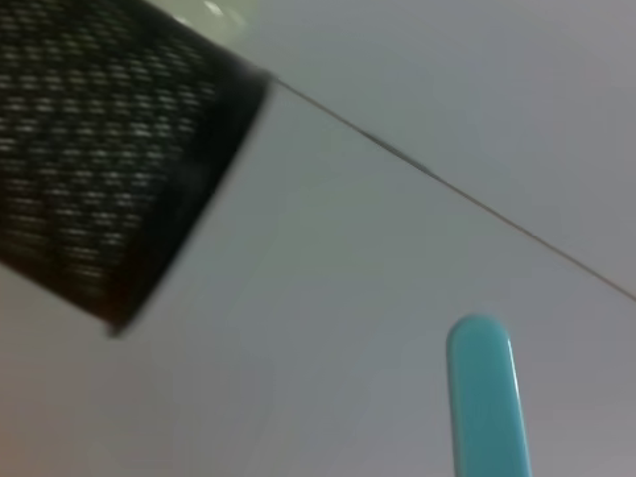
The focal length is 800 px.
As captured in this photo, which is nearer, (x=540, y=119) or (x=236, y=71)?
(x=236, y=71)

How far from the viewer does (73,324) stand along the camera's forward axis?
0.373 metres

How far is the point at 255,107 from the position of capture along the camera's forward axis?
7.46 inches

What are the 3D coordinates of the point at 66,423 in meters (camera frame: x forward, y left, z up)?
(0.351, 0.109, -0.081)

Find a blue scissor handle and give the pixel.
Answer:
(492, 424)

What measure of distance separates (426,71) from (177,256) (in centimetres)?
40.4

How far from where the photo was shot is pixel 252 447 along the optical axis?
0.378 meters

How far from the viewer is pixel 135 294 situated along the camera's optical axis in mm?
187

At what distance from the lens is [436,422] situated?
1.393 feet

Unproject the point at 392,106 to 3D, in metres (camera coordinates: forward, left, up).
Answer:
(0.526, -0.049, 0.088)

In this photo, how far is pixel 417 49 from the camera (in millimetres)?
561

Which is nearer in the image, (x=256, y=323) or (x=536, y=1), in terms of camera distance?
(x=256, y=323)

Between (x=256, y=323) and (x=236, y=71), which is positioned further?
(x=256, y=323)

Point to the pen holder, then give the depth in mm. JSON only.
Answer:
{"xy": [48, 149], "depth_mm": 185}

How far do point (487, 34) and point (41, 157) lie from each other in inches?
18.62

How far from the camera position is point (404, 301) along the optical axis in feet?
1.489

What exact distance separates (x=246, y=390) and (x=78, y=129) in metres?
0.230

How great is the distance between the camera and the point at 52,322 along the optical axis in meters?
0.370

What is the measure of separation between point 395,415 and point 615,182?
264mm
